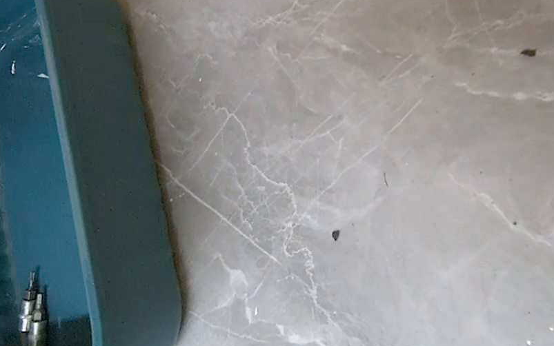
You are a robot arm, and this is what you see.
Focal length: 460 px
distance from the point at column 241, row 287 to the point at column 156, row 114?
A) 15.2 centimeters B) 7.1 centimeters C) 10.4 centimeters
C

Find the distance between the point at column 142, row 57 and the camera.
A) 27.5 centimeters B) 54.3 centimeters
A

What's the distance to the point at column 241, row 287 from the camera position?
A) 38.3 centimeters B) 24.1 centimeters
B

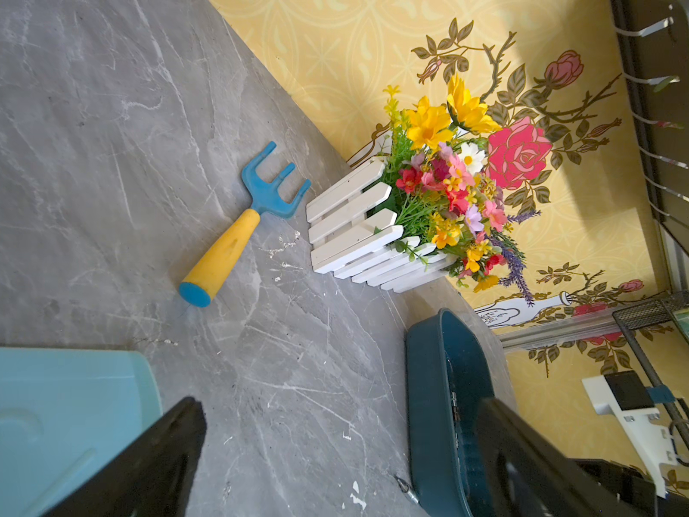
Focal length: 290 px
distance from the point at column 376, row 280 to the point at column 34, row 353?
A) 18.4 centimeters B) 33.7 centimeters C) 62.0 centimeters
B

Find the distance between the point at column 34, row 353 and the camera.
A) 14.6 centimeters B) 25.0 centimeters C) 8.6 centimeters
A

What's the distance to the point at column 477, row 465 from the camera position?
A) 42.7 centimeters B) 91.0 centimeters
A

